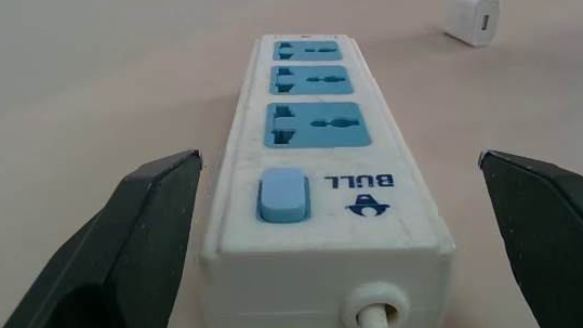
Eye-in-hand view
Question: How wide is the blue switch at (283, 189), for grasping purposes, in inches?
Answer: approximately 0.4 inches

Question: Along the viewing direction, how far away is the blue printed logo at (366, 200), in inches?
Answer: approximately 3.9 inches

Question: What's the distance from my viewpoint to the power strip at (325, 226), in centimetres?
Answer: approximately 9.2 centimetres

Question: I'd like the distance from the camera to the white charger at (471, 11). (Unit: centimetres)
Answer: approximately 30.7 centimetres

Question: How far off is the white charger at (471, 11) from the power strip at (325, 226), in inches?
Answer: approximately 10.5 inches

